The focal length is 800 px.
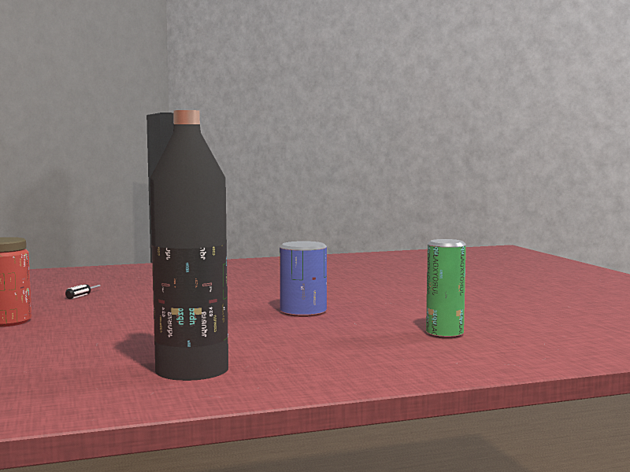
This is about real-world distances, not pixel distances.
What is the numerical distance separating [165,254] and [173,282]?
0.034 m

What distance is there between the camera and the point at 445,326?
1.114m

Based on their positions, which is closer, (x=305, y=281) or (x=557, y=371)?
(x=557, y=371)

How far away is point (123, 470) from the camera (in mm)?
2743

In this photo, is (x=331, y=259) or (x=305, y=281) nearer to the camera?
(x=305, y=281)

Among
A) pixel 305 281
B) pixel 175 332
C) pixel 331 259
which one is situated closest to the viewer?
pixel 175 332

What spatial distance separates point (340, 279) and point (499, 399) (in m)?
0.671

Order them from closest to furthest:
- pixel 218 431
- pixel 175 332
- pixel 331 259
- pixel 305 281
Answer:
pixel 218 431 → pixel 175 332 → pixel 305 281 → pixel 331 259

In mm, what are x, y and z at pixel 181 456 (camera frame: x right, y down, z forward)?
(-474, 784, 2855)

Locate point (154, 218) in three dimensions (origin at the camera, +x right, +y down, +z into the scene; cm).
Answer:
(-18.4, -2.0, 92.6)

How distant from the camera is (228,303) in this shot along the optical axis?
135.0 cm

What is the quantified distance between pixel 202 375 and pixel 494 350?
0.387m

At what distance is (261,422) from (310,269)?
17.03 inches

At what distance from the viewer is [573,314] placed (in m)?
1.268

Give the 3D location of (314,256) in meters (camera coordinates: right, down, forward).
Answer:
(-0.001, 0.031, 1.239)

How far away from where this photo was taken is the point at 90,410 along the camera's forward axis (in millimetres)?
835

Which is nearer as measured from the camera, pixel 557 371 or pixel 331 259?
pixel 557 371

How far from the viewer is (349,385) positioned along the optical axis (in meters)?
0.914

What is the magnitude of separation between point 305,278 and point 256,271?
434 millimetres

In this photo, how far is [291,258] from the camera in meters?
1.239

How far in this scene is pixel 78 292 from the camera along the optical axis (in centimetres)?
138.5

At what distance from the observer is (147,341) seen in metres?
1.105

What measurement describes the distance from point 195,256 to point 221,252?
3.6 cm
